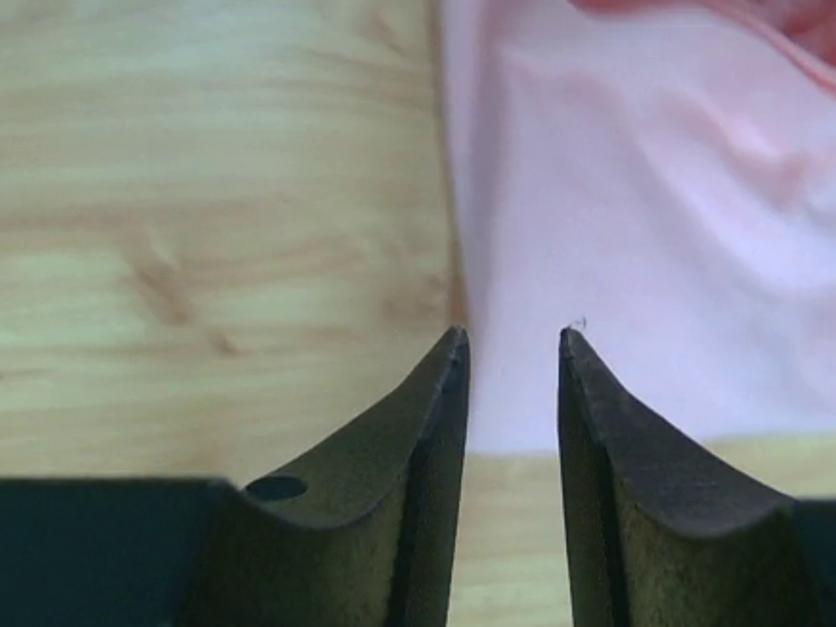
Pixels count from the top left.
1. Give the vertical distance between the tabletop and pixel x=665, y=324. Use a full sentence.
Relative to the tabletop, the height of pixel x=665, y=324 is 0 millimetres.
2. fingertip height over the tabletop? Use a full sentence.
To bring its tips level with the tabletop, the hand must descend 104 millimetres.
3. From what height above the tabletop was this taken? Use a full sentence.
The camera is 216 millimetres above the tabletop.
